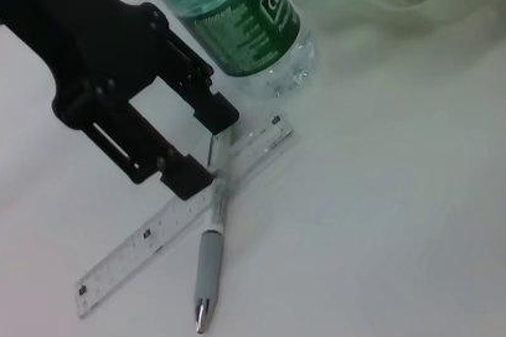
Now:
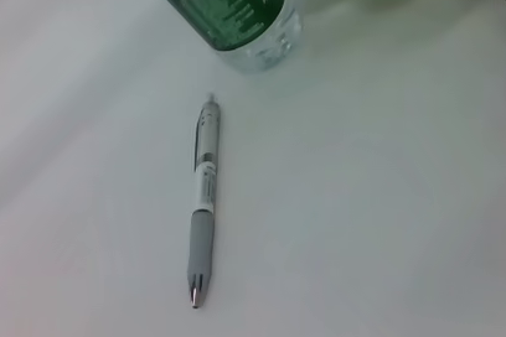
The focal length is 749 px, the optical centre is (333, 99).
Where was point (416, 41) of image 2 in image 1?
[439, 74]
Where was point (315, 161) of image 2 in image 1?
[330, 190]
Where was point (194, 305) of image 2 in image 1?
[198, 330]
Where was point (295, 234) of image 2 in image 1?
[306, 266]
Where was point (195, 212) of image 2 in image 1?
[205, 232]
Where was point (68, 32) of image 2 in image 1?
hidden
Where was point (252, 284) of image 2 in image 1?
[258, 314]
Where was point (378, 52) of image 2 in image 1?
[400, 82]
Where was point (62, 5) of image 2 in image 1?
hidden
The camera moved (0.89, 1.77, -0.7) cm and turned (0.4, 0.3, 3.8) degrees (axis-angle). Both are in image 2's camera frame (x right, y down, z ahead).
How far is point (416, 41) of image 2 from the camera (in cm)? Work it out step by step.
Match in image 1: (439, 74)
Lens distortion: small
Without the rotation = (439, 74) rotated by (-0.4, -0.3, -3.8) degrees = (433, 72)
Disparity in y = 72 − 41 = 31 px
Pixels from centre = 72 − 99 = -27 px
Depth = (focal length × move down − pixels from centre × move ahead) ÷ disparity = (749 × 1.77 − (-27) × (-0.7)) ÷ 31 = (1325.73 − 18.9) ÷ 31 = 1306.83 ÷ 31 = 42.2 cm
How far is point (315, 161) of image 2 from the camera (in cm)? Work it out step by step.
Match in image 1: (330, 190)
Lens distortion: small
Without the rotation = (330, 190) rotated by (-0.4, -0.3, -3.8) degrees = (332, 195)
Disparity in y = 195 − 161 = 34 px
Pixels from centre = 195 − 99 = 96 px
Depth = (focal length × move down − pixels from centre × move ahead) ÷ disparity = (749 × 1.77 − 96 × (-0.7)) ÷ 34 = (1325.73 − (-67.2)) ÷ 34 = 1392.93 ÷ 34 = 41.0 cm
